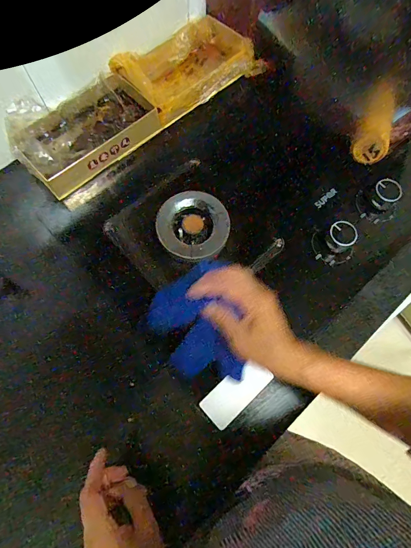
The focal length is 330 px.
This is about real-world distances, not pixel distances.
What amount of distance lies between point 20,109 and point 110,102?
0.14 meters

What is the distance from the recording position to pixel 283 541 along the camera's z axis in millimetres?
355

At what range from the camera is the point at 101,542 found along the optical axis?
0.32 meters

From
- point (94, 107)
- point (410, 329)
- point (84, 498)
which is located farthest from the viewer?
point (410, 329)

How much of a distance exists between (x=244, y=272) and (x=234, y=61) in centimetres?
43.5

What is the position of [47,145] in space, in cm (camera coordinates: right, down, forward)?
(-25.0, -20.4, 52.8)

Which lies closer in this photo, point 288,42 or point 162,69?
point 288,42

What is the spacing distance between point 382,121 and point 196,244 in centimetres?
26.4

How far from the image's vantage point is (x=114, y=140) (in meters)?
0.52

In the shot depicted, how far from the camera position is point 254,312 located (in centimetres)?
34.4

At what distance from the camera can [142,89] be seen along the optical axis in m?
0.52

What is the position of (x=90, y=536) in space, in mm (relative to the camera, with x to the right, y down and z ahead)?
(-109, 250, 318)

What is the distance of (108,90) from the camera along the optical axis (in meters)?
0.56

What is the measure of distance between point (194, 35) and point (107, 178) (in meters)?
0.31

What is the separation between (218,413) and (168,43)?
0.62 metres

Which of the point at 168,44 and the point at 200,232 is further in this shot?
the point at 168,44

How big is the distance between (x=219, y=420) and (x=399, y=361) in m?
1.02

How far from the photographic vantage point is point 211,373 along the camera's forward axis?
1.424 feet

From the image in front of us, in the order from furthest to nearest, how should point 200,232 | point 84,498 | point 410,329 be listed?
point 410,329 > point 200,232 > point 84,498

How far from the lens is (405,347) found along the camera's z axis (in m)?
1.18

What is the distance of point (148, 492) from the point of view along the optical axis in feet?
1.20

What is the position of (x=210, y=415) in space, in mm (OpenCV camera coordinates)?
(6, 182, 428)

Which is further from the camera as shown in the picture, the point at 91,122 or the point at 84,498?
the point at 91,122
